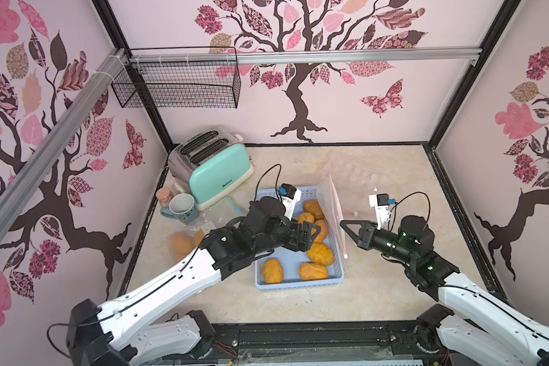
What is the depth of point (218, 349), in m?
0.738
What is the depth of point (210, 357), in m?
0.722
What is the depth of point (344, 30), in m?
0.900
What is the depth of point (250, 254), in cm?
52.1
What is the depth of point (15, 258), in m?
0.566
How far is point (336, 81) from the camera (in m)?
1.056
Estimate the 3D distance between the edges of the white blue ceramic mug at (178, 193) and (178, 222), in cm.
9.7
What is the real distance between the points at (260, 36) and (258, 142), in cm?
48.0
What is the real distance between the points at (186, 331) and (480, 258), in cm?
93.3
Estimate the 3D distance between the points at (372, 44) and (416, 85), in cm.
26.4
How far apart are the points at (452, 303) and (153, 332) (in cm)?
58.9
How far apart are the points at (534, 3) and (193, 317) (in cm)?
124.1
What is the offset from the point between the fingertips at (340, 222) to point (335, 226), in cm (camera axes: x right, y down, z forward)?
-1.3, 1.2, -0.1
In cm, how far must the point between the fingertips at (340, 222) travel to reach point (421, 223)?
21.3
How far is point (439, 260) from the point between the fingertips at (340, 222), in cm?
24.9
